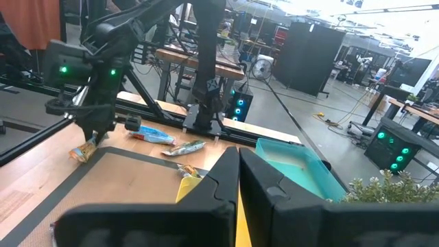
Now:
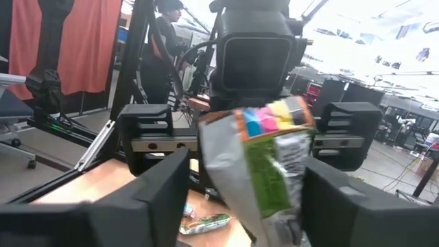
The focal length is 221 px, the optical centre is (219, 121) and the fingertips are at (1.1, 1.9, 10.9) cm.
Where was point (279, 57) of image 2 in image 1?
[222, 14]
